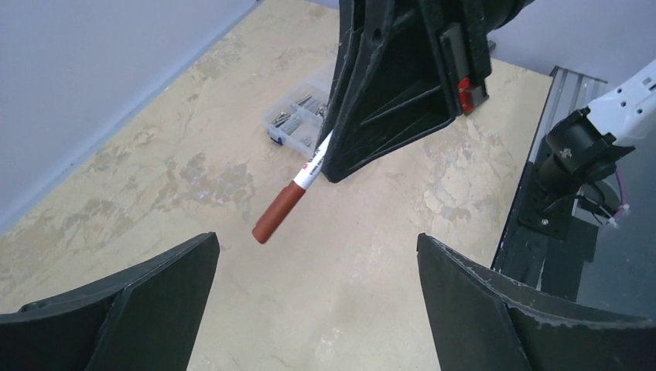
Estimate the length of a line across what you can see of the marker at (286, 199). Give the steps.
Physical size ≈ 6.7 cm
Edge pixels: (256, 238), (326, 149)
Size in the image = √((326 − 256)² + (238 − 149)²) = 113 px
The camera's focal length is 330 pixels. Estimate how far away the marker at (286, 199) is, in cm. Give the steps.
Distance from the camera = focal length × physical size / size in the image = 330 × 6.7 / 113 = 19.6 cm
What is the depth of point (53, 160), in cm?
58.8
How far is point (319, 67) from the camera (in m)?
0.71
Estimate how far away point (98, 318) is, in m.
0.07
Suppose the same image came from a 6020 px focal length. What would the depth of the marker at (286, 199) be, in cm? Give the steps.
Distance from the camera = focal length × physical size / size in the image = 6020 × 6.7 / 113 = 356.9 cm
